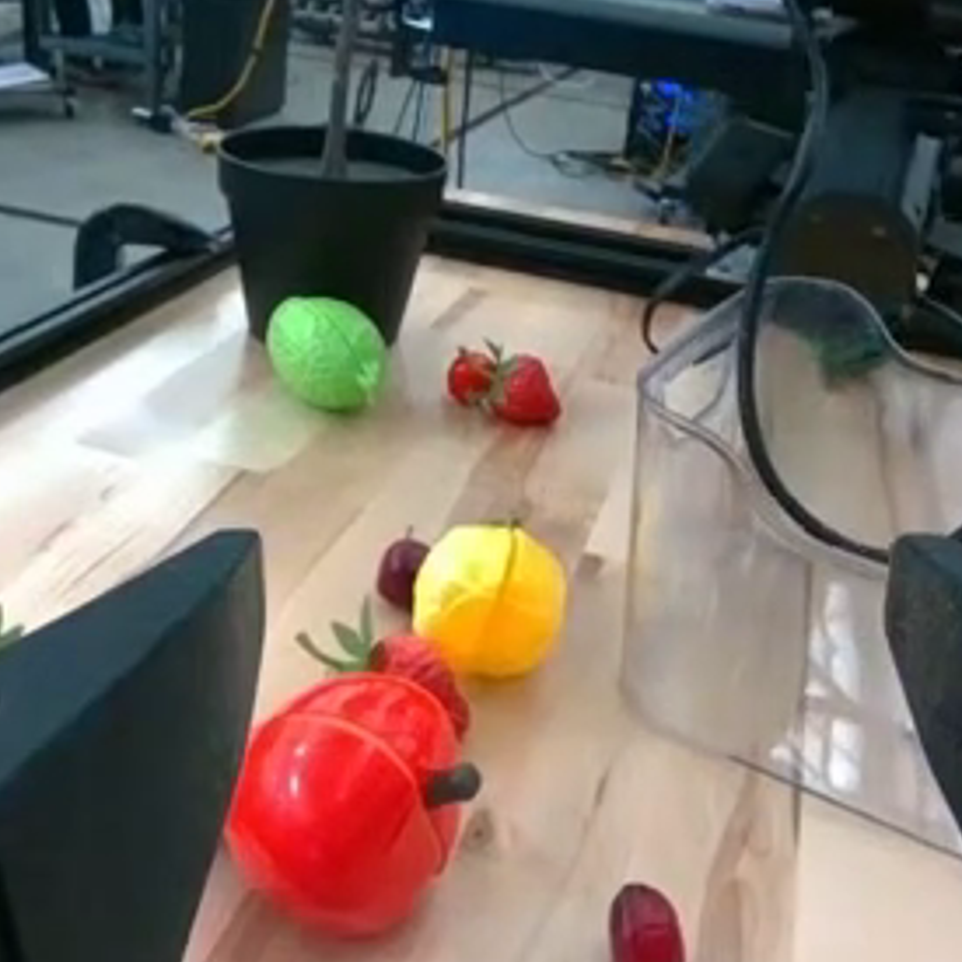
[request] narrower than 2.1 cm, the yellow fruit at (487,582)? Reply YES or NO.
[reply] NO
